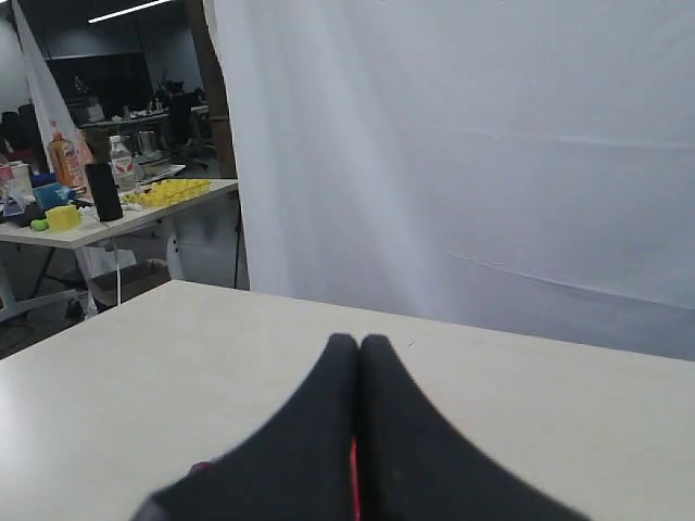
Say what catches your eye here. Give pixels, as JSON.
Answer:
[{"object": "cluttered desk", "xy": [98, 205]}]

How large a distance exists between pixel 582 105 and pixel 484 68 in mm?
175

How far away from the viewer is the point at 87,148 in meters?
1.937

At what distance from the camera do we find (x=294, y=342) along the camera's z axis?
75.6 centimetres

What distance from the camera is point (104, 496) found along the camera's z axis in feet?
1.683

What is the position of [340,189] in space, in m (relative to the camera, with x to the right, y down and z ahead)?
(-0.012, -0.104, 1.104)

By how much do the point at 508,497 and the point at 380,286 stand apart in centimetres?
108.2

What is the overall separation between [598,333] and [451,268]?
0.294 m

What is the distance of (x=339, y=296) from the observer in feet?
3.926

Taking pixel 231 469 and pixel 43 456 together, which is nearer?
pixel 231 469

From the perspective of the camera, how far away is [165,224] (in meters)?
1.849

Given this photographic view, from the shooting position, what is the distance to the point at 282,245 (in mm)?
1218

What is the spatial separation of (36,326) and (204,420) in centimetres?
235.0

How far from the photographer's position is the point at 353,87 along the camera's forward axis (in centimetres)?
103.9

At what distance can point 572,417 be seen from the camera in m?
0.538

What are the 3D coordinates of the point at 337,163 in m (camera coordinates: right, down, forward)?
(-0.018, -0.156, 1.088)

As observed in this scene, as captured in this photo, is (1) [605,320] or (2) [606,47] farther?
(1) [605,320]

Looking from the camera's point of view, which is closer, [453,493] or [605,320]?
[453,493]
